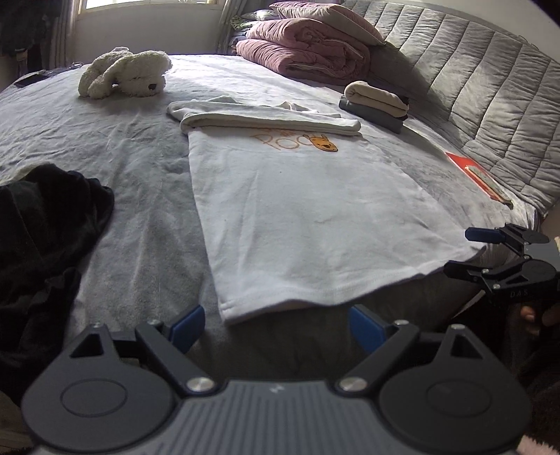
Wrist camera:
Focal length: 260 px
1. What's the z-distance of the white T-shirt at (300, 213) from the camera?
[a] 24.6 cm
[b] 12.2 cm
a
2. Tell which is farther away: the red booklet at (479, 175) or the spot at pixel (445, 251).
[a] the spot at pixel (445, 251)
[b] the red booklet at (479, 175)
b
3. In the actual world, the spot at pixel (273, 406) is how far from the white T-shirt at (300, 213)?
[a] 20.7 cm
[b] 33.7 cm
[c] 12.7 cm
[d] 7.8 cm
a
4. Could you figure out which of the spot at pixel (315, 315) and the spot at pixel (273, 406) is farther away?
[a] the spot at pixel (315, 315)
[b] the spot at pixel (273, 406)
a
5. Distance from the spot at pixel (445, 251) to the spot at pixel (426, 166)?
[a] 30.7 cm
[b] 10.3 cm
[c] 17.8 cm
[d] 52.9 cm
a
6. Say which is nearer to the lens: the spot at pixel (426, 166) or the spot at pixel (315, 86).
[a] the spot at pixel (315, 86)
[b] the spot at pixel (426, 166)
b
